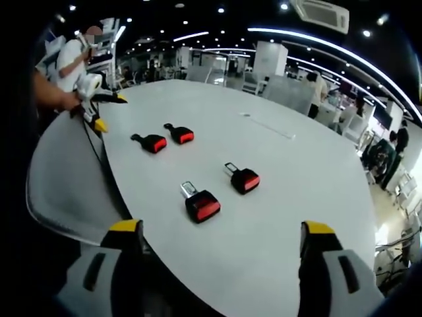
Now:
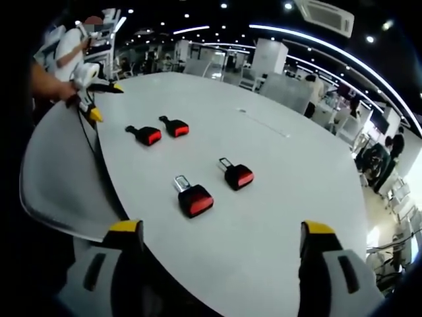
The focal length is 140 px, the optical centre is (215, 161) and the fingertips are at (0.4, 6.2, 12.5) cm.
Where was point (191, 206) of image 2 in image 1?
[198, 212]
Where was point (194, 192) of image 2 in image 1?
[201, 197]
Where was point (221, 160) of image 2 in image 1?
[226, 165]
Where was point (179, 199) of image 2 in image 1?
[186, 205]
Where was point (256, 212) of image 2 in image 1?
[262, 215]
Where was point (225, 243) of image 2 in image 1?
[232, 246]
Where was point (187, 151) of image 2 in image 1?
[193, 157]
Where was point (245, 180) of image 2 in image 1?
[252, 184]
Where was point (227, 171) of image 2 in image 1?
[233, 175]
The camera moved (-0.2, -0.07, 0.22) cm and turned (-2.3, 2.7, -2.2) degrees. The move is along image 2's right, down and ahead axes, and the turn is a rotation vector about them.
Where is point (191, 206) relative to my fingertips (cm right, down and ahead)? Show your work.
In image 1: (198, 212)
Lens distortion: small
With the camera's turn undone = (198, 212) rotated by (2.3, -2.7, 2.2) degrees = (190, 205)
Parallax in x = 190 - 191 = -1 px, too small to triangulate
Depth: about 21.1 cm
Right of the camera: about -3.9 cm
Down from the camera: about 7.1 cm
From the fingertips = (right, down, depth) - fingertips = (-3.9, 7.1, 21.1) - (0.4, 6.2, 12.5) = (-4.3, 0.9, 8.6) cm
Between the fingers? no
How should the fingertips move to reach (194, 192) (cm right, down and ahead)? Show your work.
In image 1: (201, 197)
Lens distortion: small
With the camera's turn undone = (201, 197) rotated by (2.3, -2.7, 2.2) degrees = (193, 191)
Parallax in x = 193 - 194 = -1 px, too small to triangulate
Depth: about 22.9 cm
Right of the camera: about -3.7 cm
Down from the camera: about 5.2 cm
From the fingertips = (right, down, depth) - fingertips = (-3.7, 5.2, 22.9) - (0.4, 6.2, 12.5) = (-4.1, -1.0, 10.4) cm
Between the fingers? no
